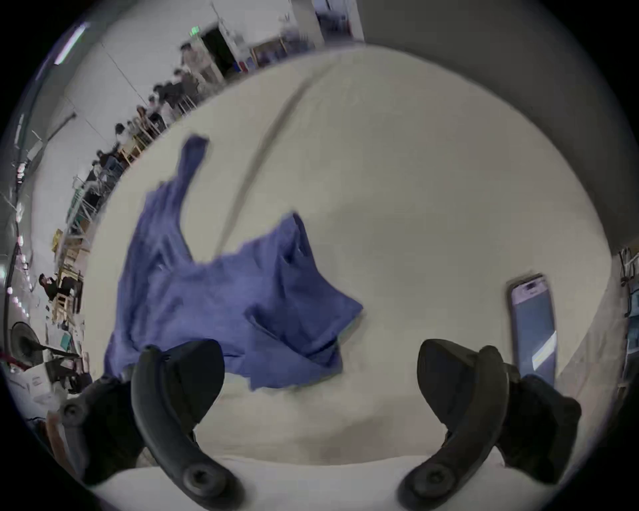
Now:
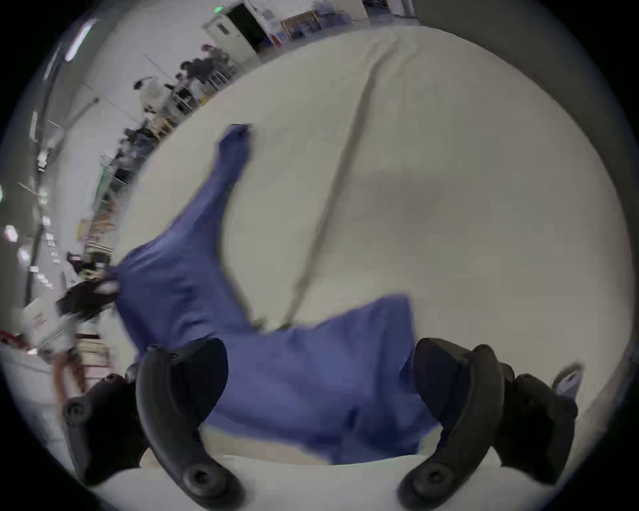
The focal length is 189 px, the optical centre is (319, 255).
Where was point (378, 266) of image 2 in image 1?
[280, 215]
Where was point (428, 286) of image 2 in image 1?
[318, 221]
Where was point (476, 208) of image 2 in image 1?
[359, 169]
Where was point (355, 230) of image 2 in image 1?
[267, 198]
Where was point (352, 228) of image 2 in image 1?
[265, 197]
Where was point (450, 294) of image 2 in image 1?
[337, 224]
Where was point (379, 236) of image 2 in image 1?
[282, 197]
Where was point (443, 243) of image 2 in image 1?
[329, 193]
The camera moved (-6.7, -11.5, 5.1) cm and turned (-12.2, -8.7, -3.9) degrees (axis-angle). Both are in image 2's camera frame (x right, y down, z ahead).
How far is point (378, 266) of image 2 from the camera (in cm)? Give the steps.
Match in image 1: (280, 215)
Lens distortion: small
With the camera's turn undone = (280, 215) rotated by (12.2, 8.7, 3.9) degrees = (312, 170)
Disparity in y = 170 - 266 = -96 px
Pixels from centre = 170 - 255 = -85 px
Depth = (focal length · move down - pixels from centre · move ahead) / disparity = (189 · (-11.5) - (-85) · 5.1) / (-96) = (-2173.5 - (-433.5)) / (-96) = -1740 / (-96) = 18.1 cm
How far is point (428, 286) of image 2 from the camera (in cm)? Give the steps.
Match in image 1: (318, 221)
Lens distortion: too large to triangulate
Depth by eye ≈ 15.7 cm
